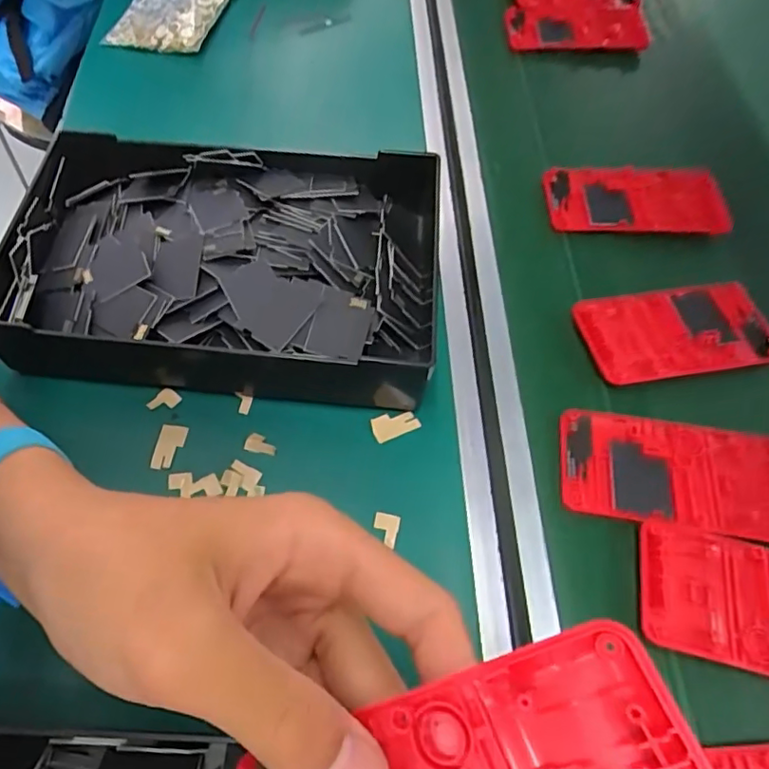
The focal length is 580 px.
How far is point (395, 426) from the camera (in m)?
0.334
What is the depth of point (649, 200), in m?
0.419
